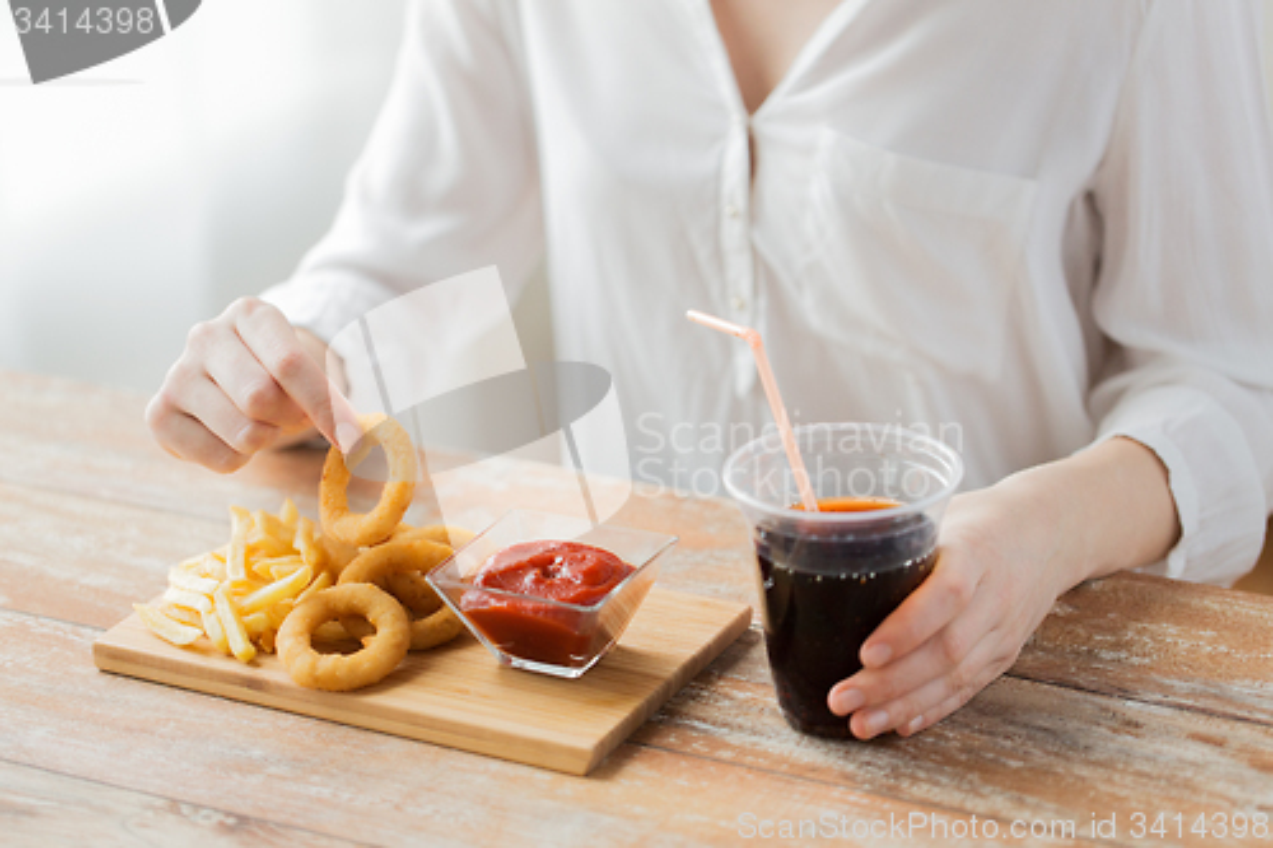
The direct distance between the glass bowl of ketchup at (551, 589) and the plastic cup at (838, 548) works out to 12.5 cm.
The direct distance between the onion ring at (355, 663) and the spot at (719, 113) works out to 42.0 cm.
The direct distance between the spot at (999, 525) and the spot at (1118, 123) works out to 29.5 cm.
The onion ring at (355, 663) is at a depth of 74.5 cm.
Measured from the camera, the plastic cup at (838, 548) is 68.5 cm away.
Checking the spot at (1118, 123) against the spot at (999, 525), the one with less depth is the spot at (999, 525).
